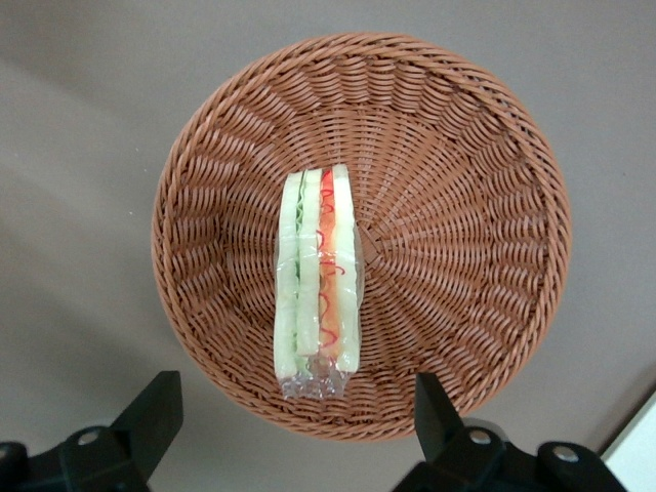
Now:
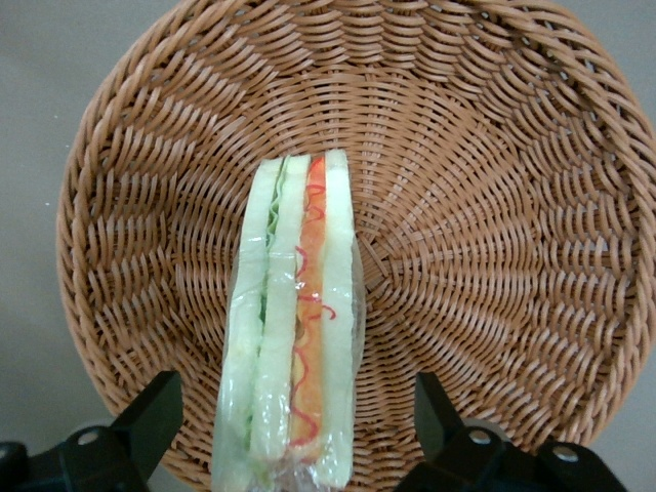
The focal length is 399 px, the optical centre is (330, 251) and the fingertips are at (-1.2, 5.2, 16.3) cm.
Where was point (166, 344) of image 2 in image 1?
[223, 310]
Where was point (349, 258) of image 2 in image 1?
[351, 236]
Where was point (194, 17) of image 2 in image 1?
[243, 84]
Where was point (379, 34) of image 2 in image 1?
[365, 84]
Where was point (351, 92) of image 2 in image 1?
[348, 123]
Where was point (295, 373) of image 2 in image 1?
[321, 308]
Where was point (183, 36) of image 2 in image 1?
[237, 96]
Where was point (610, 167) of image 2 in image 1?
[525, 167]
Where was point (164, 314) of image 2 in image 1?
[220, 288]
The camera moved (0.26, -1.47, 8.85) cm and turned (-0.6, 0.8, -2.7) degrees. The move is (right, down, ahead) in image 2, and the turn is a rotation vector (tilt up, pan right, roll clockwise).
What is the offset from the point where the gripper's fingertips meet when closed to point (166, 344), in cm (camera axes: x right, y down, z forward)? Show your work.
Same point in image 1: (223, 310)
Lens distortion: small
Without the rotation = (223, 310) rotated by (0.6, -0.8, 2.7) degrees = (215, 301)
Disparity in x = 215 - 166 = 49 px
Pixels from centre = 215 - 330 = -115 px
Depth = (focal length × move right - pixels from centre × move ahead) / disparity = (399 × 0.26 - (-115) × 8.85) / 49 = (103.74 - (-1017.75)) / 49 = 1121.49 / 49 = 22.9 cm
Right of the camera = (x - centre x) × depth / focal length = (166 - 330) × 22.9 / 399 = -9.4 cm
Down from the camera = (y - centre y) × depth / focal length = (344 - 251) × 22.9 / 399 = 5.3 cm
Offset = (right, down, depth) - fingertips = (-9.4, 5.3, 22.9) - (-1.2, 5.2, 16.3) = (-8.2, 0.1, 6.6) cm
Between the fingers? no
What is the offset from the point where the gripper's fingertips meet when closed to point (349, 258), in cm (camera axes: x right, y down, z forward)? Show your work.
Same point in image 1: (351, 236)
Lens distortion: small
Without the rotation = (351, 236) rotated by (0.6, -0.8, 2.7) degrees = (346, 233)
Disparity in y = 233 - 258 = -25 px
Pixels from centre = 233 - 251 = -18 px
Depth = (focal length × move down - pixels from centre × move ahead) / disparity = (399 × (-1.47) - (-18) × 8.85) / (-25) = (-586.53 - (-159.3)) / (-25) = -427.23 / (-25) = 17.1 cm
Right of the camera = (x - centre x) × depth / focal length = (349 - 330) × 17.1 / 399 = 0.8 cm
Down from the camera = (y - centre y) × depth / focal length = (258 - 251) × 17.1 / 399 = 0.3 cm
Offset = (right, down, depth) - fingertips = (0.8, 0.3, 17.1) - (-1.2, 5.2, 16.3) = (2.0, -4.9, 0.8) cm
Between the fingers? no
